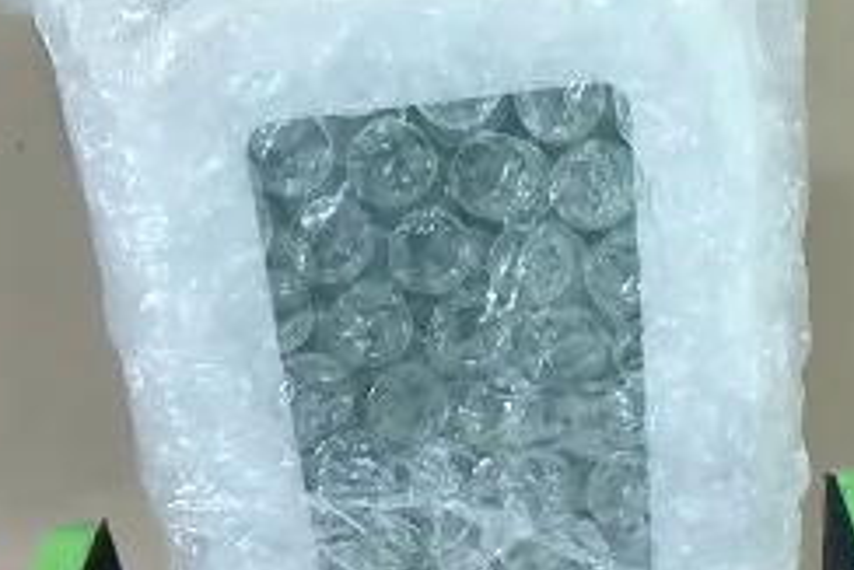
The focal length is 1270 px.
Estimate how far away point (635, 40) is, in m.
0.130
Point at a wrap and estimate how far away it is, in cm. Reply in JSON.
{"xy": [456, 435], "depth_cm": 14.2}
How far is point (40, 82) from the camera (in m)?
0.184
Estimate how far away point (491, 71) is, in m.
0.130
